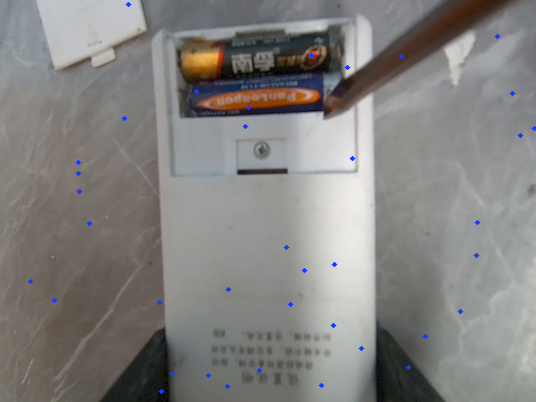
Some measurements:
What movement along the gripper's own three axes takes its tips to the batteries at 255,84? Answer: left: 0.4 cm, then up: 6.9 cm, then forward: 2.5 cm
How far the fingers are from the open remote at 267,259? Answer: 3.1 cm
